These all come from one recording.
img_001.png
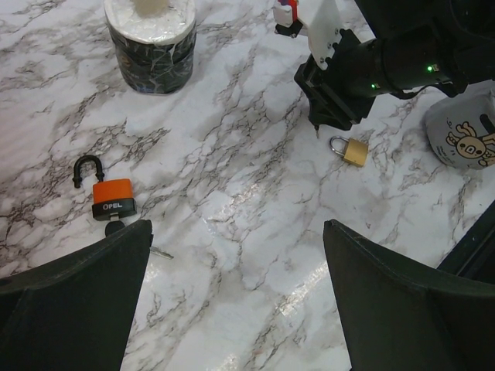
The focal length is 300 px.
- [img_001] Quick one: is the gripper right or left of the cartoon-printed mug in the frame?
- Left.
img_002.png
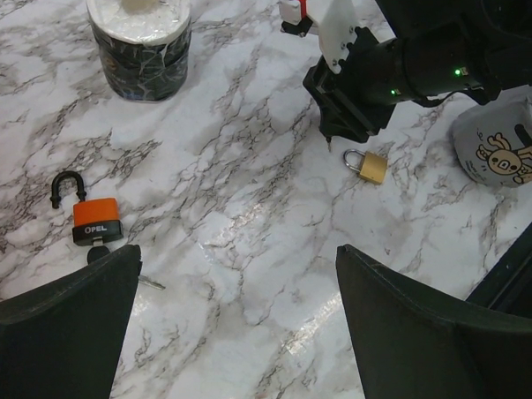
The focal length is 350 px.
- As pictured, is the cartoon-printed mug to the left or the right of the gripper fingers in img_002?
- Right.
